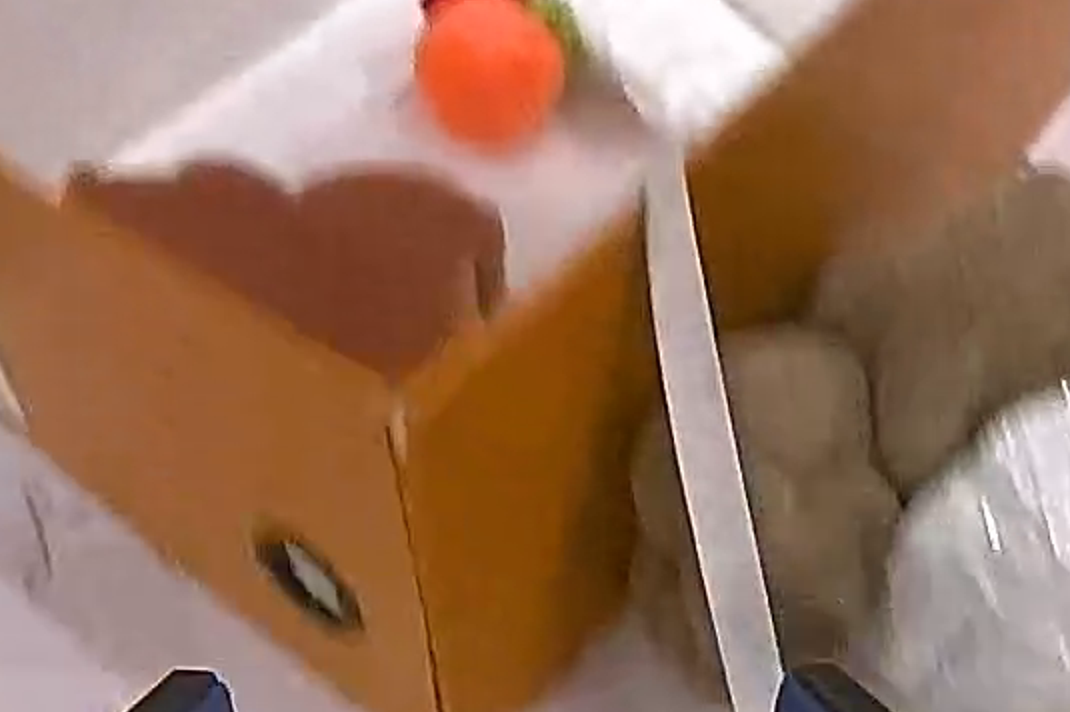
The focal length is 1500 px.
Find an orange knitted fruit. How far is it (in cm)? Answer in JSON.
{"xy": [491, 65], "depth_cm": 39.8}
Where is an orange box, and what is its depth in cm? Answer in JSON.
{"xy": [177, 329], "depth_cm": 24.1}
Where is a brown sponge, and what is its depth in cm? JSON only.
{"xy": [315, 241], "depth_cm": 35.4}
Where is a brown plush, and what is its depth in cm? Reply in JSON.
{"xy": [975, 307], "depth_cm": 24.0}
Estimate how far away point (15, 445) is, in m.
0.359
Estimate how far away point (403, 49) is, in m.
0.452
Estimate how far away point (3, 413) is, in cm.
35.8
